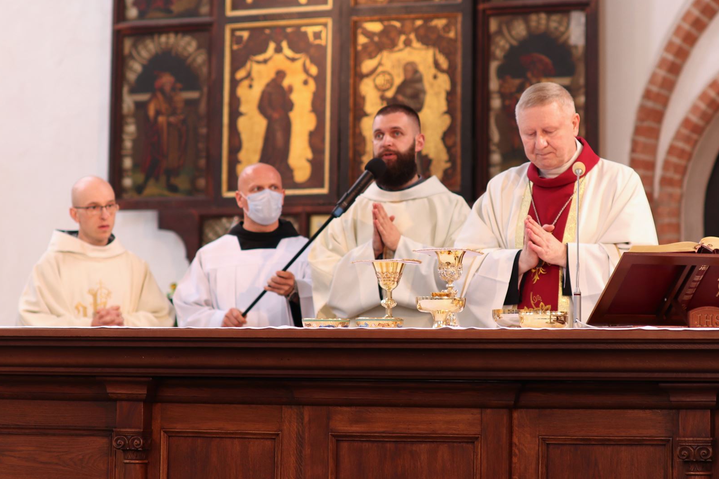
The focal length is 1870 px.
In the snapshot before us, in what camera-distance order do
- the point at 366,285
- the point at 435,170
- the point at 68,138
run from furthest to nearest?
the point at 68,138 > the point at 435,170 > the point at 366,285

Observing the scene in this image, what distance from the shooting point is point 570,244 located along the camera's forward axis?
282 inches

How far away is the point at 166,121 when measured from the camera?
1460cm

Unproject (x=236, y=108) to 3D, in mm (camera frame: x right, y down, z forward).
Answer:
(-930, -990, 14134)

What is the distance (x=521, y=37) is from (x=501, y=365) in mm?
8497

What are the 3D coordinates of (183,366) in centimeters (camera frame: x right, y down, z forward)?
(-53, 38, 564)

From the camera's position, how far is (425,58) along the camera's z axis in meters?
13.5

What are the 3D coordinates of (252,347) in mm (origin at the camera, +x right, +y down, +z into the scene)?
(-313, 319, 5496)

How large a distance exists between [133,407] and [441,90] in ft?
25.9

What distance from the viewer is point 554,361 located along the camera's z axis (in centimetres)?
520

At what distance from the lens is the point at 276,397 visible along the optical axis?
5.72 m

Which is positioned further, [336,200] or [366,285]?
[336,200]

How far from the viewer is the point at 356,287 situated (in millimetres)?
8844

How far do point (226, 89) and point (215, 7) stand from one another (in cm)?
71

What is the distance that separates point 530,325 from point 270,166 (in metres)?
4.76

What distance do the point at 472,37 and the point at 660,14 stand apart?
144 cm

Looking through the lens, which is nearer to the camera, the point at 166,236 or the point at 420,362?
the point at 420,362

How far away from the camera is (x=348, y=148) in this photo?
13.5 metres

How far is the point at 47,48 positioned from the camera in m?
16.1

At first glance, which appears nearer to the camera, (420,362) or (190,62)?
(420,362)

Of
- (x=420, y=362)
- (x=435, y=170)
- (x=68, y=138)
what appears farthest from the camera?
(x=68, y=138)

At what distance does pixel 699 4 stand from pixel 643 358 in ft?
28.3

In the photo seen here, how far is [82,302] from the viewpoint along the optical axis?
10.8 meters
